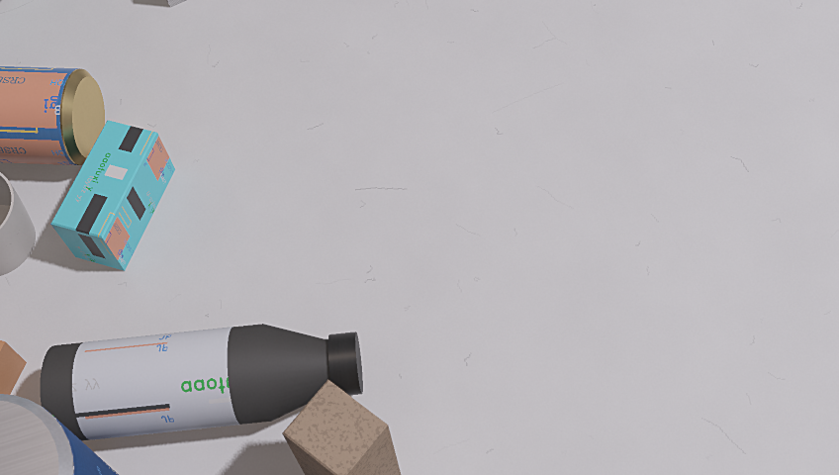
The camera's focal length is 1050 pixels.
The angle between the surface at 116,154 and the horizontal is 0 deg.
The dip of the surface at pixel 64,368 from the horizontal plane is 7 deg.
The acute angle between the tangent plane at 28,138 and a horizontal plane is 61 deg.
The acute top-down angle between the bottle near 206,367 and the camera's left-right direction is 5 deg.
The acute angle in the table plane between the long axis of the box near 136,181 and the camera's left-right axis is 72 deg.
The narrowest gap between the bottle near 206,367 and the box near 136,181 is 5.2 cm.
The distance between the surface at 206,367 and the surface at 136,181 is 12.1 cm.
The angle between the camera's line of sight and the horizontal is 62 deg.
